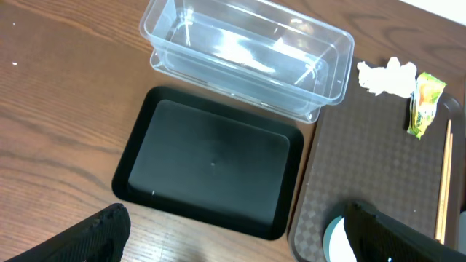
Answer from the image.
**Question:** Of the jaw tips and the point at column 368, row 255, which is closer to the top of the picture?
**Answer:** the jaw tips

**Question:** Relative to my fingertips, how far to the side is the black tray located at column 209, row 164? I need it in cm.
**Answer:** left by 4.3

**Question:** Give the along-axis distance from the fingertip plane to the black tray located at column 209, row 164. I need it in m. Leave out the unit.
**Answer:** 0.263

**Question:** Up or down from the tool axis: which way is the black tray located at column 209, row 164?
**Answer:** down

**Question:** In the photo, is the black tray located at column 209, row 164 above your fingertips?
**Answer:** yes

